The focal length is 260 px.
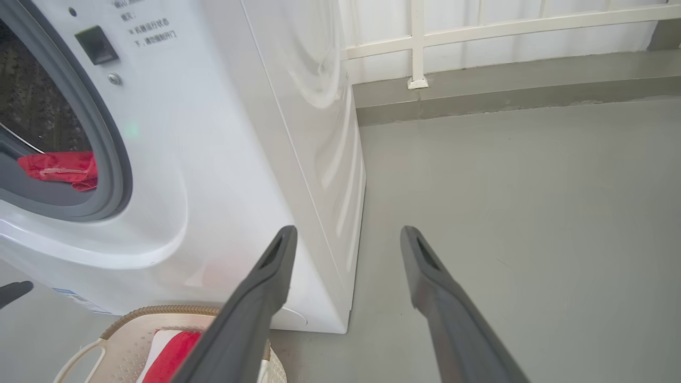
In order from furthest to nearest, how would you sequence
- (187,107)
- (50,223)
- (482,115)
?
1. (482,115)
2. (50,223)
3. (187,107)

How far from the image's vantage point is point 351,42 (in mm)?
923

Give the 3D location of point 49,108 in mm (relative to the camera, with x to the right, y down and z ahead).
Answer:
(-459, -132, 392)

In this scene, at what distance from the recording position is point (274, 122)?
0.214 meters

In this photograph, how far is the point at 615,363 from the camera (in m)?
0.336

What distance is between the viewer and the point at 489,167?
0.675 metres

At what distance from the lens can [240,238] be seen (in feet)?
0.893

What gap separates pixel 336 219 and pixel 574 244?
1.497 ft

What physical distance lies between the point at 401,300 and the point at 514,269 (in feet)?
0.701

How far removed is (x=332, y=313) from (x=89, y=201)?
0.337m

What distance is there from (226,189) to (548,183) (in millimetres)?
693

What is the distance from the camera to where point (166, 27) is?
0.466 ft

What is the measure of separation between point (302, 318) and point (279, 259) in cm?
36.7

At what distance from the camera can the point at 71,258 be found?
15.07 inches

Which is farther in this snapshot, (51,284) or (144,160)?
(51,284)

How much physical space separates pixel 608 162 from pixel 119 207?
0.952 metres

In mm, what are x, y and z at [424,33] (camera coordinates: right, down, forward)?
(290, -530, 864)

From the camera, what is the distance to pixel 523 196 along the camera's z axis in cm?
58.5

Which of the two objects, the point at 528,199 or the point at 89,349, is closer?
the point at 89,349

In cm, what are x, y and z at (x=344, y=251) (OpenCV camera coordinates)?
(1.0, 10.2, 43.8)

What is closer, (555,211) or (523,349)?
(523,349)

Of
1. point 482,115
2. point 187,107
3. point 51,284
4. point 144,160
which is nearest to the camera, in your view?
point 187,107

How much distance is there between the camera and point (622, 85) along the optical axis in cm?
74.1
